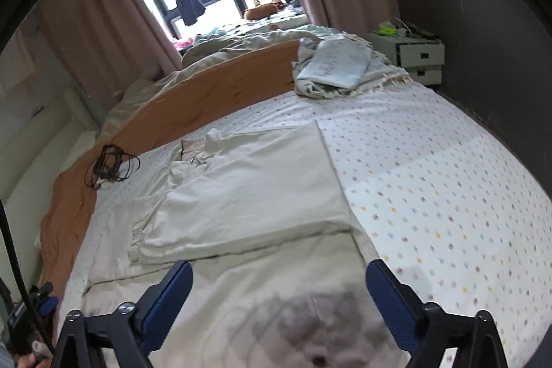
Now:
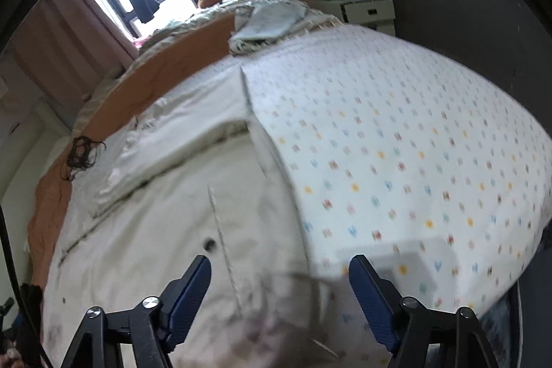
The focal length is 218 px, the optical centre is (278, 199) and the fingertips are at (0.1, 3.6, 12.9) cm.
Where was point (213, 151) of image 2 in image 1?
[307, 245]
